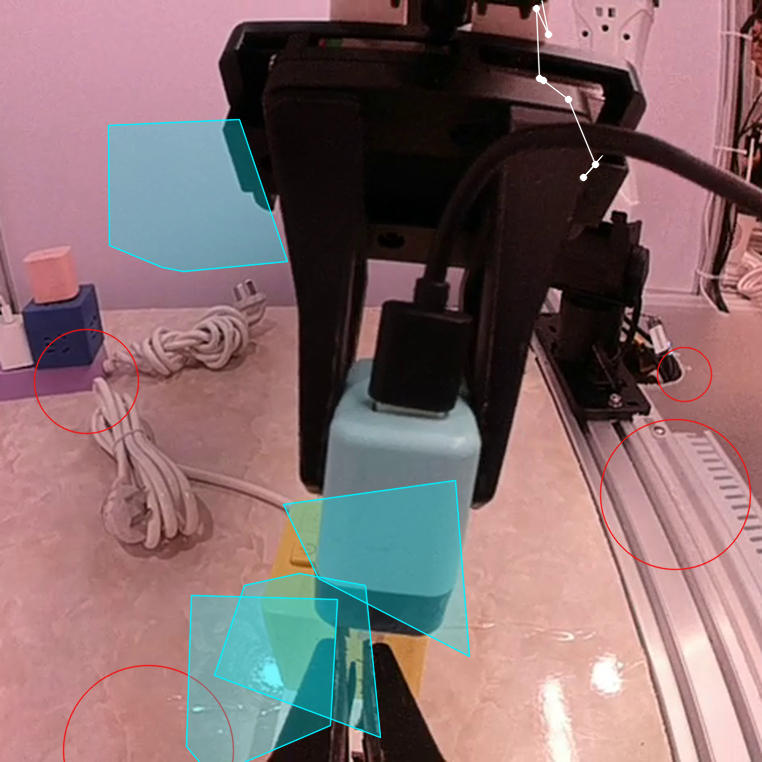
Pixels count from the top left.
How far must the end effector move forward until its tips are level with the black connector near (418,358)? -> The black connector near (418,358): 2.1 centimeters.
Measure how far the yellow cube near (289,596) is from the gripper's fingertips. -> approx 9.8 centimeters
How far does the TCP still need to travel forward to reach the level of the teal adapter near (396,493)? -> Roughly 1.1 centimeters ahead of the tips.
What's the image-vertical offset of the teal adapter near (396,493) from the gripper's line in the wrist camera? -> Offset is 3.1 centimeters up.
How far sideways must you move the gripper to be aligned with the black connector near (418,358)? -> About 1.1 centimeters right, I think.
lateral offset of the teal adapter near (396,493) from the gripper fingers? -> For the teal adapter near (396,493): 0.7 centimeters right.
